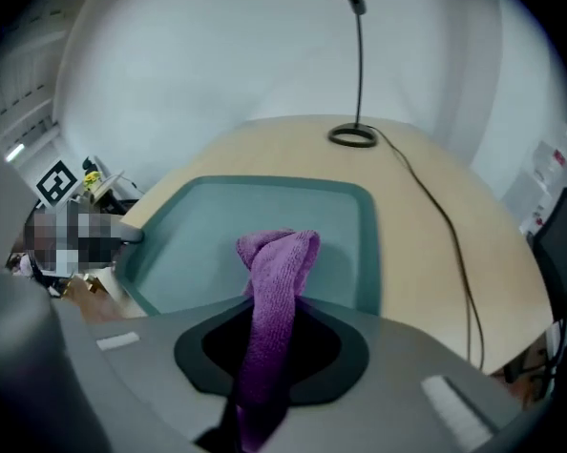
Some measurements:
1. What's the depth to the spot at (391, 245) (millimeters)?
Around 138 millimeters
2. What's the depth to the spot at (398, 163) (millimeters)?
Around 248 millimeters
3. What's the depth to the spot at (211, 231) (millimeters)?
Around 174 millimeters
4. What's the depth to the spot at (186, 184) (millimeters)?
Around 248 millimeters
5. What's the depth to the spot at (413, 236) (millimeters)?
Around 139 millimeters
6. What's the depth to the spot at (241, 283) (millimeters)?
Around 127 millimeters
